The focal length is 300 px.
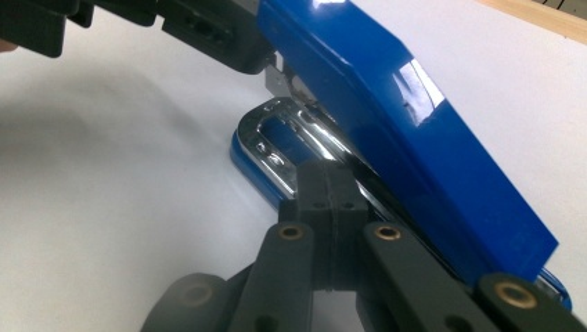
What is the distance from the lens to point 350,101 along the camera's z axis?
3.01 inches

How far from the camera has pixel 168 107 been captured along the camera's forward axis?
15.7cm

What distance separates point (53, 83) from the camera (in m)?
0.166

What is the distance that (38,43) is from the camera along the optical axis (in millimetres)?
97

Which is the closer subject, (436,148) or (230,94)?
(436,148)

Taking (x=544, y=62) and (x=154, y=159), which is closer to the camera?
(x=154, y=159)

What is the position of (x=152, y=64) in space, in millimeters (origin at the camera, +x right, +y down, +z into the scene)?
(-83, -60, 178)

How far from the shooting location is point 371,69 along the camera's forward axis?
80 millimetres

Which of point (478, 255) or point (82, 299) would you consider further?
point (82, 299)

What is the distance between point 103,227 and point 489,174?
0.437 feet

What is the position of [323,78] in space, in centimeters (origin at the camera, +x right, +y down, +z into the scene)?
(0.8, -2.3, 7.9)

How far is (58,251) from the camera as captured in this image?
110mm

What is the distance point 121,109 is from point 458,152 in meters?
0.155

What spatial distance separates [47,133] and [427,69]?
0.685 ft

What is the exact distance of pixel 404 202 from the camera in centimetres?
8.1

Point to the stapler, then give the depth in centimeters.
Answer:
(388, 125), 7.8 centimeters

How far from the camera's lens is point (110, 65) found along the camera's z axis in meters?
0.177

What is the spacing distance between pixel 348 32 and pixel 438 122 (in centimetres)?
3.4
